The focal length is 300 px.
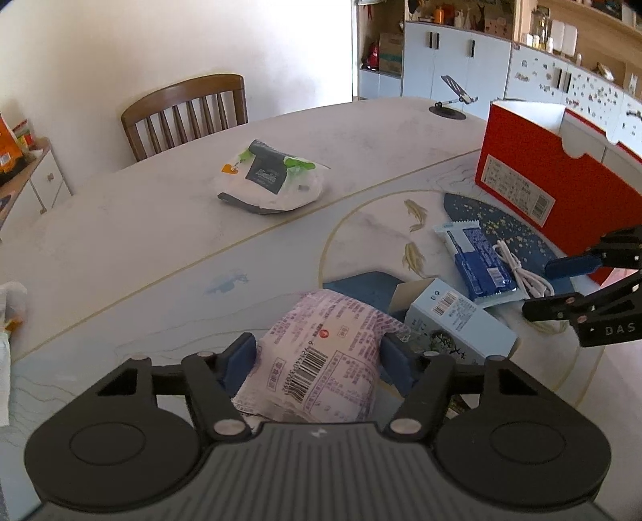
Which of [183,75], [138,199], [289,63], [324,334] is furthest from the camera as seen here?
[289,63]

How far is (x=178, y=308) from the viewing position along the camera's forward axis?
21.8cm

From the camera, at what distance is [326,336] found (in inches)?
5.51

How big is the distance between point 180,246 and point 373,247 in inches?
7.11

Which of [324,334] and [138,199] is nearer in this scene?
[324,334]

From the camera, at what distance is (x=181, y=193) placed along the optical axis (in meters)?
0.336

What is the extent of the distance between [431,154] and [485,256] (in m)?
0.225

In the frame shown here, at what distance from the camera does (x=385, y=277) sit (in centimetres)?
23.3

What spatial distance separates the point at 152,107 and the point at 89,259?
0.812 metres

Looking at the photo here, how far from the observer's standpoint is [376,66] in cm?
240.4

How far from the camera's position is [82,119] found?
0.693m

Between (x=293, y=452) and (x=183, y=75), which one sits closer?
(x=293, y=452)

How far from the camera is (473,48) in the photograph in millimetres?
1518

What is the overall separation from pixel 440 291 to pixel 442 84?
2476 millimetres

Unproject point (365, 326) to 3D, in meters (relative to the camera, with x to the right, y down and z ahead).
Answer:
(0.023, 0.029, 0.145)

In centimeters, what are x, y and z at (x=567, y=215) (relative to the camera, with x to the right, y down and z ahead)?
(25.6, -5.3, 22.6)

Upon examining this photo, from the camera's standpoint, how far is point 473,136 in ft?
1.470

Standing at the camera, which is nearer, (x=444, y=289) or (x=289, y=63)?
(x=444, y=289)

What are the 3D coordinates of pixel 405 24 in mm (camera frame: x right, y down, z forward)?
(739, -2060, 1847)

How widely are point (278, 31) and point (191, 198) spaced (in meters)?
1.002

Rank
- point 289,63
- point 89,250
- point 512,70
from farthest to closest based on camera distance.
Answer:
point 512,70 → point 289,63 → point 89,250

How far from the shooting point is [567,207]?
22.3cm

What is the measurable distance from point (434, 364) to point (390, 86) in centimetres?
296.9
